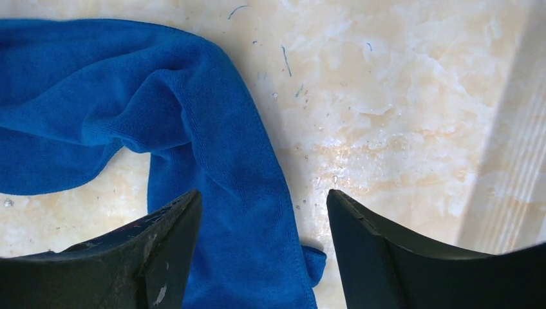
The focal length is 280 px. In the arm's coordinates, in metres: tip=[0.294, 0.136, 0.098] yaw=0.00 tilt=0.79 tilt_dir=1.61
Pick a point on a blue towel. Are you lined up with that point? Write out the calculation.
Blue towel: pixel (114, 84)
Going straight down, the gripper lands at: (270, 176)
Error right in the picture ≈ -0.119 m
Error up in the picture ≈ 0.070 m
Picture right, in the arm's axes = (cos(yaw), sin(yaw)) = (cos(0.00), sin(0.00)) = (1.000, 0.000)
Picture up, in the arm's axes = (-sin(yaw), cos(yaw)) = (0.000, 1.000)
Move = error right × picture right + error up × picture up = -0.119 × (1.000, 0.000) + 0.070 × (0.000, 1.000) = (-0.119, 0.070) m
Goal = tip + move = (0.294, 0.136) + (-0.119, 0.070) = (0.175, 0.206) m
Length of the move = √((-0.119)² + 0.070²) = 0.138 m
Lined up (within 0.02 m)? 0.138 ≥ 0.02, so no
